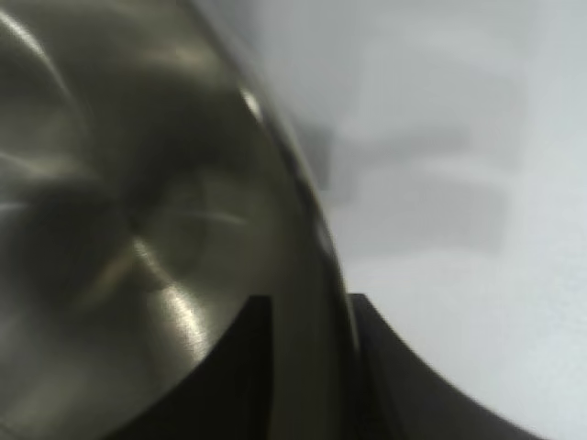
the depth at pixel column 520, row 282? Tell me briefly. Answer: Close to 15.7 cm.
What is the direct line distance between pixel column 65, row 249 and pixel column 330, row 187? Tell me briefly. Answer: Approximately 10.6 cm.
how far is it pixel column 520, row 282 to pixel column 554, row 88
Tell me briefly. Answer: 6.2 cm
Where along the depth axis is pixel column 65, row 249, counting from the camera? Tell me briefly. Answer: 18.4 cm, roughly.
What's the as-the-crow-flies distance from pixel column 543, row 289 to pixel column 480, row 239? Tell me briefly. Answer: About 2.6 cm apart.
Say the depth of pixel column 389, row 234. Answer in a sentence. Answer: I'd say 16.5 cm.
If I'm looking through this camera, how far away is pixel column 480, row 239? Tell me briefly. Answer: Estimated at 15.7 cm.
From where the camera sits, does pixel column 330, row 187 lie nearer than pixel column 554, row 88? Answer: no
